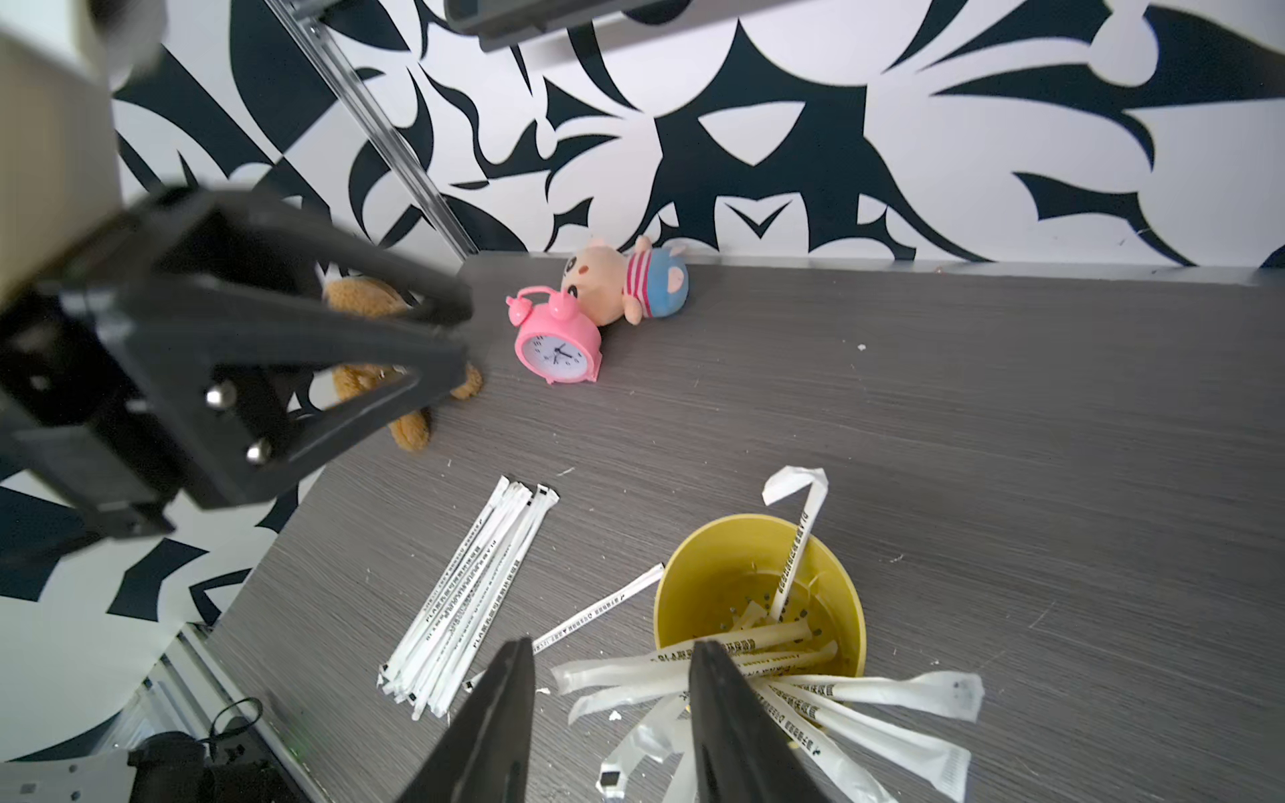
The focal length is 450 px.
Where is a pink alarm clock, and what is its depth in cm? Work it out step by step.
Pixel: (559, 338)
Opposite edges: (551, 288), (557, 381)
Apparent span = √((557 - 551)² + (381 - 288)²) = 93 px
Real span ≈ 12.1 cm
Depth = focal length × real span / apparent span = 450 × 12.1 / 93 = 58.5 cm
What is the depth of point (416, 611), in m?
0.527
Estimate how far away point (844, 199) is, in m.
0.507
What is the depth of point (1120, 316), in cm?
41.0
